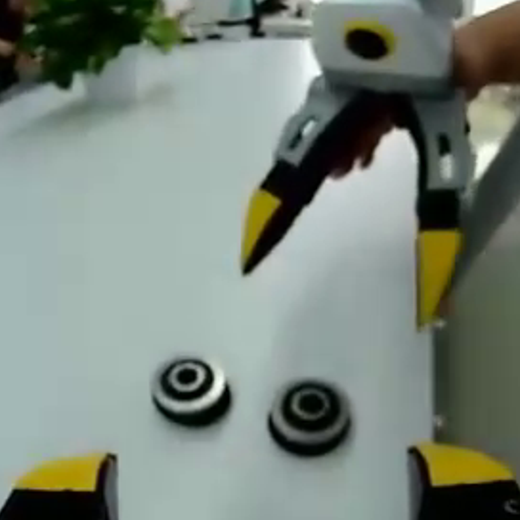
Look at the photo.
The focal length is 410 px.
how wide would u say the small metal wheel @ (192,396) is approx. 43 mm
What's the depth to the potted plant? approx. 644 mm
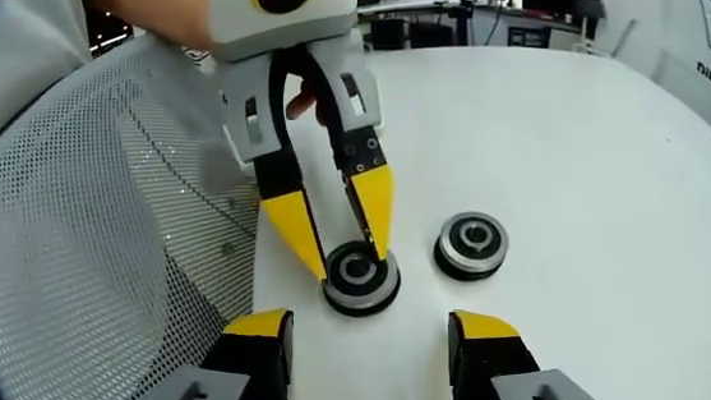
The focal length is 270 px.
What's the depth to the small metal wheel @ (360,288)? approx. 130 mm
